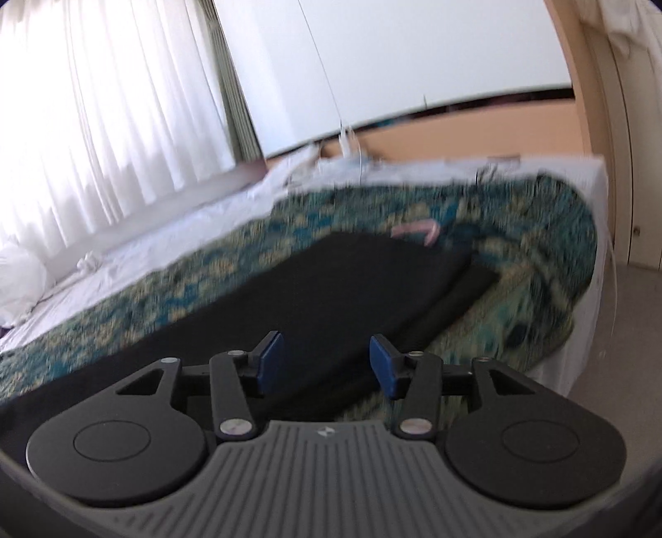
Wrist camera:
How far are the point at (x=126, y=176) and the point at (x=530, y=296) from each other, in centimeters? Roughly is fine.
It comes to 183 cm.
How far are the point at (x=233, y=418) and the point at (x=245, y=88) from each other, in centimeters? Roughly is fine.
It comes to 174 cm.
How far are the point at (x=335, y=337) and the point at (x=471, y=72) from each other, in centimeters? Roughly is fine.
It comes to 67 cm.
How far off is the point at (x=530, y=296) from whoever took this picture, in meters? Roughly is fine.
Roughly 0.19 m from the viewpoint.
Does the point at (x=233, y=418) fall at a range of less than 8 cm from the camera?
yep
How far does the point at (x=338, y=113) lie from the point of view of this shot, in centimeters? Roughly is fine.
It's about 97 cm away.
